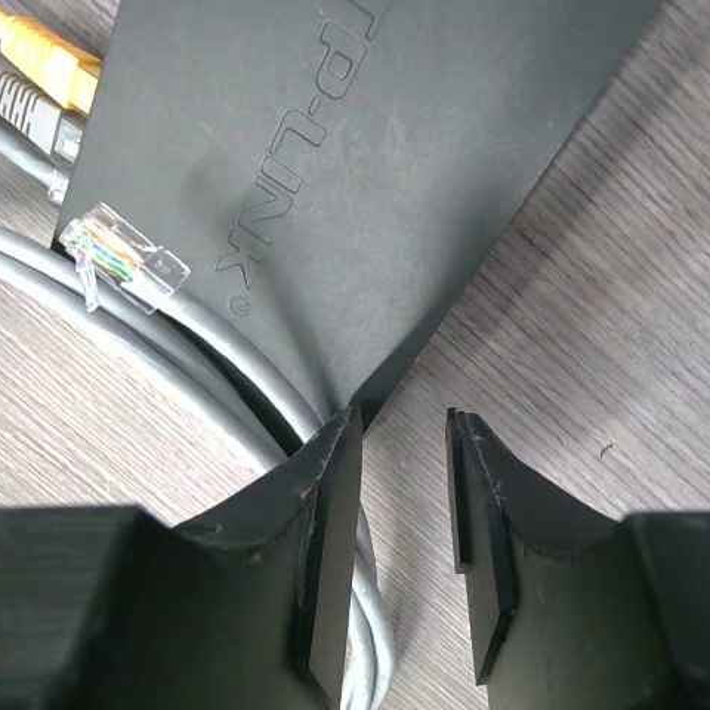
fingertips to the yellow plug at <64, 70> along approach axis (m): 0.065
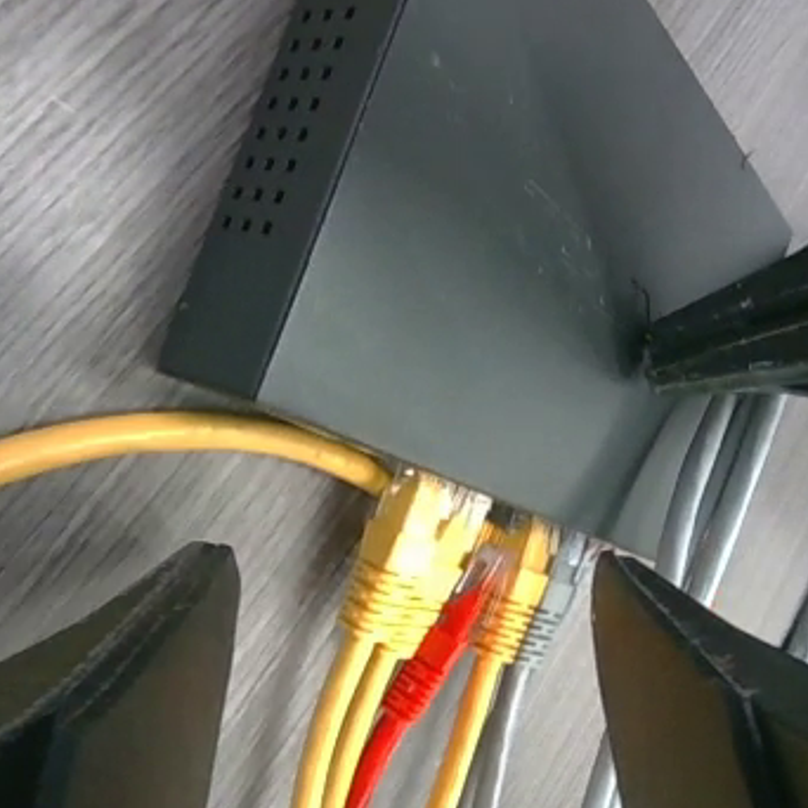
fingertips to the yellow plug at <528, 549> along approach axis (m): 0.032
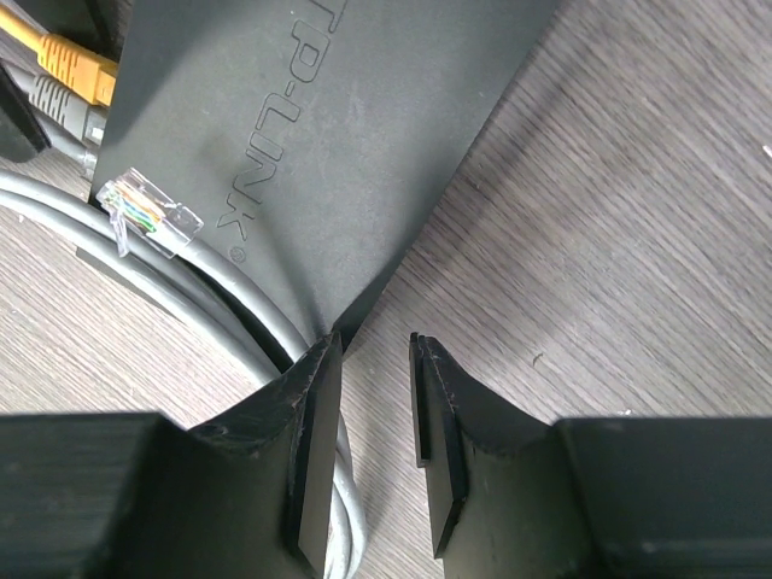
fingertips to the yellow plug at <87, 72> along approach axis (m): 0.063
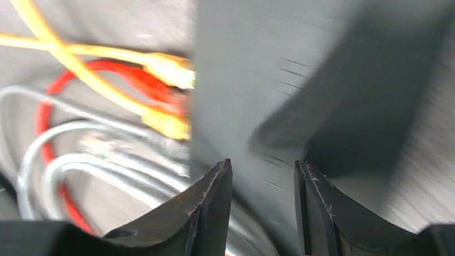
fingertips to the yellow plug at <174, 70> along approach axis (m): 0.055
